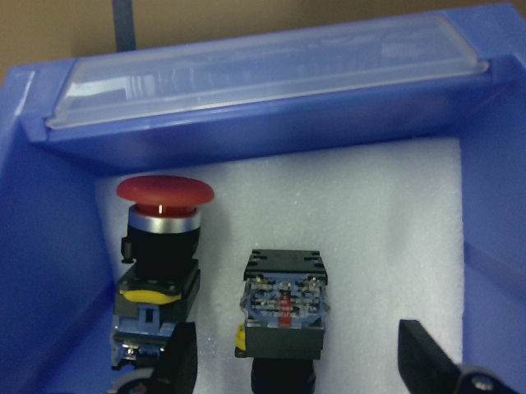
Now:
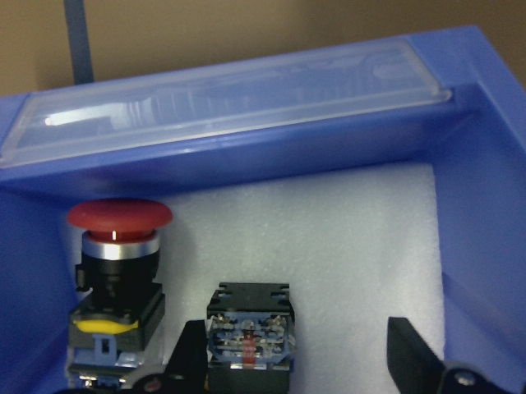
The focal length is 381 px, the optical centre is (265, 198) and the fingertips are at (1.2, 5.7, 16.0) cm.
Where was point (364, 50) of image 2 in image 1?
[400, 23]
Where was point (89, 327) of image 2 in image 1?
[136, 297]
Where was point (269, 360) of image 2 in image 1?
[305, 320]
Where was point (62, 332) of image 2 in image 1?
[100, 294]
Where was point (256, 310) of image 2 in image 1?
[294, 271]
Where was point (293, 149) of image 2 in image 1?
[332, 118]
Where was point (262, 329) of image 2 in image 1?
[299, 290]
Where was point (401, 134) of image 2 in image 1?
[436, 105]
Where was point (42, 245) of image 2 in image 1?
[80, 208]
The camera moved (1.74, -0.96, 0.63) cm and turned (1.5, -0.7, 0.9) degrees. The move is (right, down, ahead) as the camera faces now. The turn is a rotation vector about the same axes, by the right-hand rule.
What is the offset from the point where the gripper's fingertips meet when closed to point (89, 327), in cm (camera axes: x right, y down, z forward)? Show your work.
In image 1: (136, 297)
Lens distortion: small
With the camera's turn undone = (136, 297) rotated by (-1.5, 0.7, -0.9) degrees = (142, 309)
Disparity in x = 142 - 89 = 53 px
Pixels from centre = 142 - 265 = -123 px
Depth = (focal length · move right - pixels from centre · move ahead) / disparity = (381 · 1.74 - (-123) · 0.63) / 53 = (662.94 - (-77.49)) / 53 = 740.43 / 53 = 14.0 cm
Right of the camera = (x - centre x) · depth / focal length = (89 - 265) · 14.0 / 381 = -6.5 cm
Down from the camera = (y - centre y) · depth / focal length = (327 - 198) · 14.0 / 381 = 4.7 cm
Offset = (right, down, depth) - fingertips = (-6.5, 4.7, 14.0) - (1.2, 5.7, 16.0) = (-7.7, -1.0, -2.0) cm
Would the fingertips close on that exact spot? no
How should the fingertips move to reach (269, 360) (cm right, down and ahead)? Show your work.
In image 1: (305, 320)
Lens distortion: small
With the camera's turn undone = (305, 320) rotated by (-1.5, 0.7, -0.9) degrees = (312, 331)
Disparity in x = 312 - 269 = 43 px
Pixels from centre = 312 - 265 = 47 px
Depth = (focal length · move right - pixels from centre · move ahead) / disparity = (381 · 1.74 - 47 · 0.63) / 43 = (662.94 - 29.61) / 43 = 633.33 / 43 = 14.7 cm
Right of the camera = (x - centre x) · depth / focal length = (269 - 265) · 14.7 / 381 = 0.2 cm
Down from the camera = (y - centre y) · depth / focal length = (360 - 198) · 14.7 / 381 = 6.3 cm
Offset = (right, down, depth) - fingertips = (0.2, 6.3, 14.7) - (1.2, 5.7, 16.0) = (-1.0, 0.6, -1.3) cm
Would the fingertips close on that exact spot? yes
